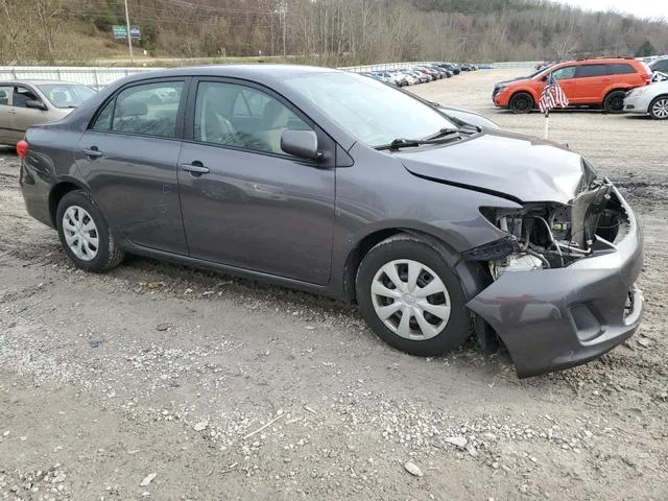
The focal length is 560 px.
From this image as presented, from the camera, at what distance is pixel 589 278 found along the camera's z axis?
2816 mm

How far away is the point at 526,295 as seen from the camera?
280 cm

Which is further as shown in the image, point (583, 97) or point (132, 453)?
point (583, 97)

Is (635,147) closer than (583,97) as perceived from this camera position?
Yes

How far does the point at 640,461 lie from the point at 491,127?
10.1ft

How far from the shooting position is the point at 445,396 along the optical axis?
9.72 ft

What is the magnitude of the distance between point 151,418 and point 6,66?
29.2 meters

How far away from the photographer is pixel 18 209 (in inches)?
278

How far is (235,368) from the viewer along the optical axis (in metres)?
3.29

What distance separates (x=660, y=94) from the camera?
1575cm

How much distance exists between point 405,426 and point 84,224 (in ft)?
10.9

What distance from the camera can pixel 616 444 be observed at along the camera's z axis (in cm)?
257

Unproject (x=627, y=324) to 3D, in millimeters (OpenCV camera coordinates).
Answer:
(1571, 393, 2998)

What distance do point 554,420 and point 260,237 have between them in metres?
2.05

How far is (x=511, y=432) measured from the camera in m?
2.67

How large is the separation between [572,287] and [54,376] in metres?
2.92

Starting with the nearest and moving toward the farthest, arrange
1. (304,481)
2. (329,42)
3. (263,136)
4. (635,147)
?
(304,481) → (263,136) → (635,147) → (329,42)

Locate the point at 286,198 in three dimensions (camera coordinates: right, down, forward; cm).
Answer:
(-30, -32, 350)

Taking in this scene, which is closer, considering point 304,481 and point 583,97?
point 304,481

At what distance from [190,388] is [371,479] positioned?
120 centimetres

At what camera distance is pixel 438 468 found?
247 centimetres

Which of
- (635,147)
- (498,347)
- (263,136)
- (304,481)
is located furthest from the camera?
(635,147)

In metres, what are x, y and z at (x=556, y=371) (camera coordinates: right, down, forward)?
(1.15, 0.62, 2.89)
